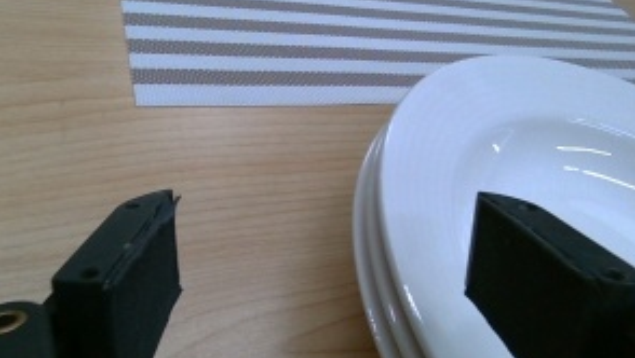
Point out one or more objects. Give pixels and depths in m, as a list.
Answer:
- placemat (366,24): 0.302 m
- plates (582,141): 0.208 m

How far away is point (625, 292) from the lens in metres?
0.068

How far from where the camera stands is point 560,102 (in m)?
0.207

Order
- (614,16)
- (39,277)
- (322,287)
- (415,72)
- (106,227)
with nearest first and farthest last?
(106,227) → (39,277) → (322,287) → (415,72) → (614,16)

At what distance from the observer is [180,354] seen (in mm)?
138

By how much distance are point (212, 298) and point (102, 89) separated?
0.107m

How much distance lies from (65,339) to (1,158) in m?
0.128

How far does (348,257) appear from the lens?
0.182m

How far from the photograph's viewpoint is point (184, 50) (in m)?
0.231

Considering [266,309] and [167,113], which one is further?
[167,113]

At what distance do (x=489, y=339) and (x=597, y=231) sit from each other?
12.2 cm

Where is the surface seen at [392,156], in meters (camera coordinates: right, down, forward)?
(0.023, -0.007, 0.147)

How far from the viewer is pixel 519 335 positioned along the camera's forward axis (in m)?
0.085

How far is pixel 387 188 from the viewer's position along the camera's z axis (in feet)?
0.449

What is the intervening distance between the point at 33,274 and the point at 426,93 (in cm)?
14.6

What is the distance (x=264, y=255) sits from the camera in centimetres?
17.0

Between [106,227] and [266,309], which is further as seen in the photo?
[266,309]

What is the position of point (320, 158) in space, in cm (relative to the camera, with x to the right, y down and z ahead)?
(0.1, -0.9, 21.2)
